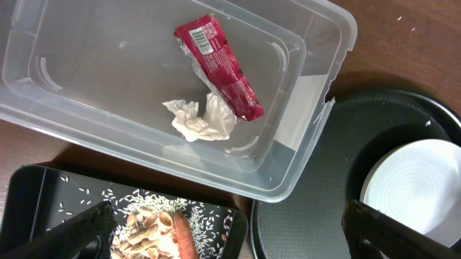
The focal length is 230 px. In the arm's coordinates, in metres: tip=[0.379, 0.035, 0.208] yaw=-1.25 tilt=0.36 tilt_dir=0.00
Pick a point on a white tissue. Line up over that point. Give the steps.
White tissue: pixel (210, 129)
Spot straight below the gripper: (211, 140)
Gap right in the image ≈ -0.001 m
Gap up in the image ≈ 0.014 m
Image right, in the arm's axes = (cos(yaw), sin(yaw)) = (cos(-1.25), sin(-1.25)) = (0.315, -0.949)
Image up, in the arm's axes = (-sin(yaw), cos(yaw)) = (0.949, 0.315)
Move = gap right · image right + gap up · image up = -0.001 · (0.315, -0.949) + 0.014 · (0.949, 0.315) = (0.013, 0.005) m
Goal = tip + move = (0.379, 0.035) + (0.013, 0.005) = (0.392, 0.040) m
Distance to move = √(0.013² + 0.005²) = 0.014 m
Lined up already (within 0.02 m)? 0.014 < 0.02, so yes
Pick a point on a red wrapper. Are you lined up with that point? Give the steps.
Red wrapper: pixel (200, 34)
Spot straight below the gripper: (211, 140)
Gap right in the image ≈ -0.012 m
Gap up in the image ≈ 0.123 m
Image right, in the arm's axes = (cos(yaw), sin(yaw)) = (cos(-1.25), sin(-1.25)) = (0.315, -0.949)
Image up, in the arm's axes = (-sin(yaw), cos(yaw)) = (0.949, 0.315)
Move = gap right · image right + gap up · image up = -0.012 · (0.315, -0.949) + 0.123 · (0.949, 0.315) = (0.113, 0.050) m
Goal = tip + move = (0.379, 0.035) + (0.113, 0.050) = (0.492, 0.085) m
Distance to move = √(0.113² + 0.050²) = 0.124 m
Lined up (within 0.02 m)? 0.124 ≥ 0.02, so no
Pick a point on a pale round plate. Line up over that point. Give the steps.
Pale round plate: pixel (412, 185)
Spot straight below the gripper: (211, 140)
Gap right in the image ≈ 0.308 m
Gap up in the image ≈ -0.079 m
Image right, in the arm's axes = (cos(yaw), sin(yaw)) = (cos(-1.25), sin(-1.25)) = (0.315, -0.949)
Image up, in the arm's axes = (-sin(yaw), cos(yaw)) = (0.949, 0.315)
Move = gap right · image right + gap up · image up = 0.308 · (0.315, -0.949) + (-0.079) · (0.949, 0.315) = (0.022, -0.317) m
Goal = tip + move = (0.379, 0.035) + (0.022, -0.317) = (0.401, -0.282) m
Distance to move = √(0.022² + (-0.317)²) = 0.318 m
Lined up already (within 0.02 m)? 0.318 ≥ 0.02, so no
